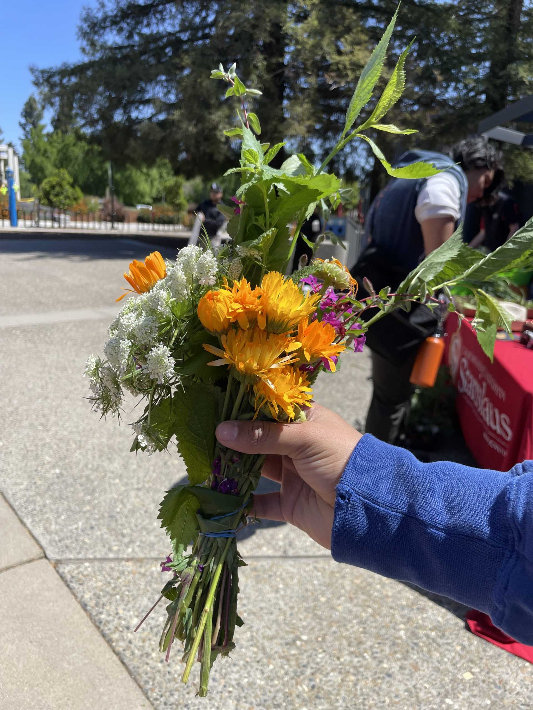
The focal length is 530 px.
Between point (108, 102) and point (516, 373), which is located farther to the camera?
point (108, 102)

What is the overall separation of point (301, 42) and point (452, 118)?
3.96 metres

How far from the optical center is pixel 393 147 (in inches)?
489

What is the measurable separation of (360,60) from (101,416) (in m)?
12.7

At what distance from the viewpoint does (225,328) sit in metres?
1.06

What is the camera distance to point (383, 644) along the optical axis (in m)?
2.17

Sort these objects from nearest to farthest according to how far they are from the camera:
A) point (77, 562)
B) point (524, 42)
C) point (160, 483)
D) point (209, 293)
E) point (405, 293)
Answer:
point (209, 293) < point (405, 293) < point (77, 562) < point (160, 483) < point (524, 42)

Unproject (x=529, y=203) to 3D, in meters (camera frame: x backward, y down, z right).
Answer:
(-9.40, -2.70, 4.69)

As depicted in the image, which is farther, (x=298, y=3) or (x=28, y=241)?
(x=28, y=241)

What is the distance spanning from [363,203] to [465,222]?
8.64 m

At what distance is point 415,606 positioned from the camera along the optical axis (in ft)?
7.87

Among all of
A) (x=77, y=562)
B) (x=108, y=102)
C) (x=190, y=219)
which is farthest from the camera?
(x=190, y=219)

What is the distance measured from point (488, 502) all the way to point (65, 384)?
4280 mm

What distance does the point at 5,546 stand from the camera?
8.51 feet

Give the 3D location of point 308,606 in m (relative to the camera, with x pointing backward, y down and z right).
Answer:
(-2.36, 1.13, 0.19)

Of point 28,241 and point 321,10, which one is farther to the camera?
point 28,241

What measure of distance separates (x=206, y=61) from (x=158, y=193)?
2716 centimetres

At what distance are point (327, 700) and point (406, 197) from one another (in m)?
2.24

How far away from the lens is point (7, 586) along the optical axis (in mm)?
2328

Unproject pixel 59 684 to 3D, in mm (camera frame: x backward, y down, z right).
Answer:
(-1892, 1187, -743)

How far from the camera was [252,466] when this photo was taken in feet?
4.29

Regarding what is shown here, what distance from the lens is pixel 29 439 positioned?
3.68 m

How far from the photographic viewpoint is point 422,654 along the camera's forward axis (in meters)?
2.13
